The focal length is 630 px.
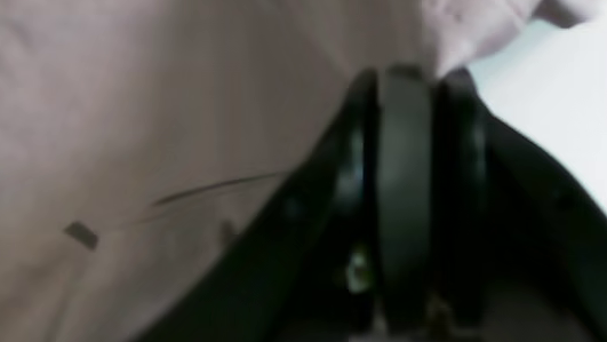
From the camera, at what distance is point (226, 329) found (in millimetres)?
67

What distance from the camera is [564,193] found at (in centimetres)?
7.9

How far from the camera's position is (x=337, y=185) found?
0.087 metres

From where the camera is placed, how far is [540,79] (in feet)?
0.682

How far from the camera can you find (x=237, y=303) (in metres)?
0.071

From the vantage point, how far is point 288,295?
0.071 meters

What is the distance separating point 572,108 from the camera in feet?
0.679

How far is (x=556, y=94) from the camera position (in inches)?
8.17
